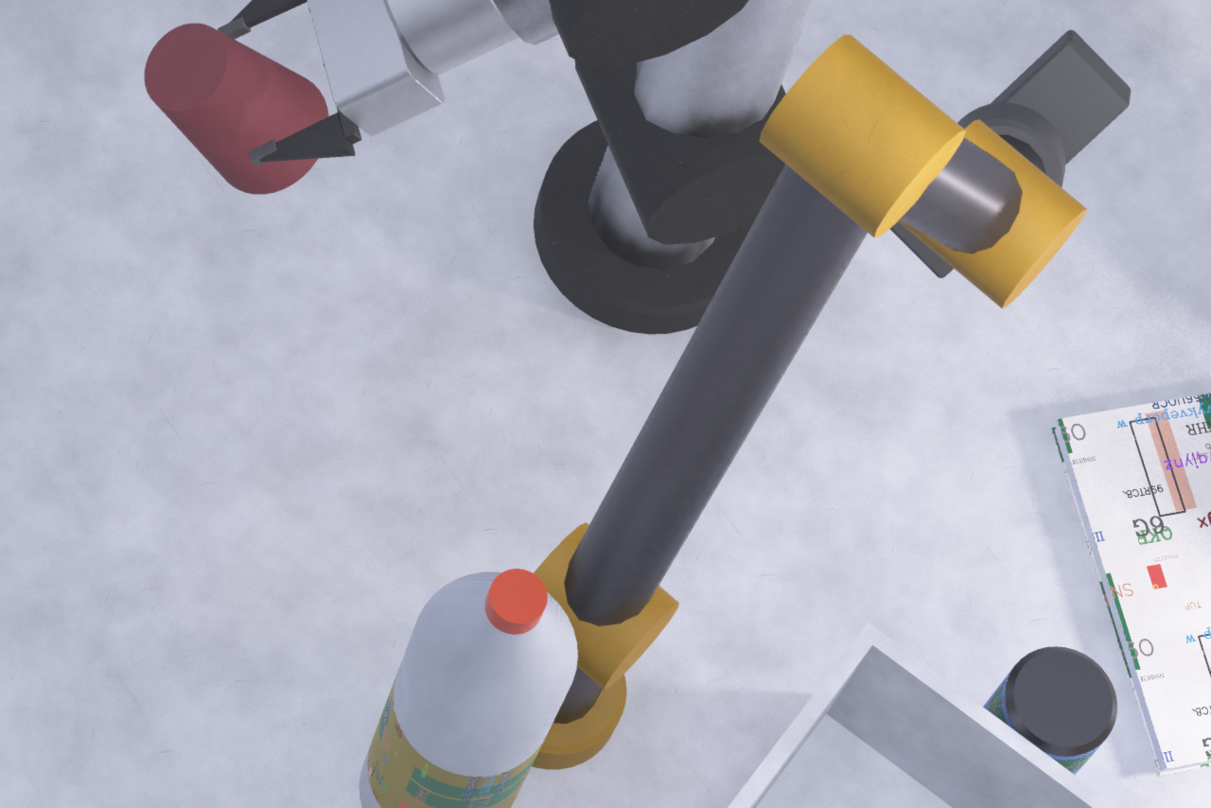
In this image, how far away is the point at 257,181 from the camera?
2.135m

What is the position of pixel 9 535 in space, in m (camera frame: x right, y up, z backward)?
(-0.346, -0.076, -2.364)

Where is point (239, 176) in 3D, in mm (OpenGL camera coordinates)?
(-192, 119, -2133)

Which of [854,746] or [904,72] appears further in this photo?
[904,72]

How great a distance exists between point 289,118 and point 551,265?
0.391 metres

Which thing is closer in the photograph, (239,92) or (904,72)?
(239,92)

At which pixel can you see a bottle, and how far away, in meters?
(472,695), 2.108 meters

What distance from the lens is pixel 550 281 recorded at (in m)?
2.492

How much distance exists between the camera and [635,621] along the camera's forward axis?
2.202 m

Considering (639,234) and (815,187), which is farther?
(639,234)

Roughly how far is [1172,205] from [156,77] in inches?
30.72

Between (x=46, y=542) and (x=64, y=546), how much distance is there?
1.1 cm

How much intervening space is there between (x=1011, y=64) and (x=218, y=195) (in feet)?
1.717

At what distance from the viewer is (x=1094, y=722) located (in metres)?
2.303

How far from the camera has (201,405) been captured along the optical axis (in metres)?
2.419

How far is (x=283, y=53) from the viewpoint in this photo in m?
2.524

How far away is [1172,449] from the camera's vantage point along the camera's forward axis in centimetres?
250.4

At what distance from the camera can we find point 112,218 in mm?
2458
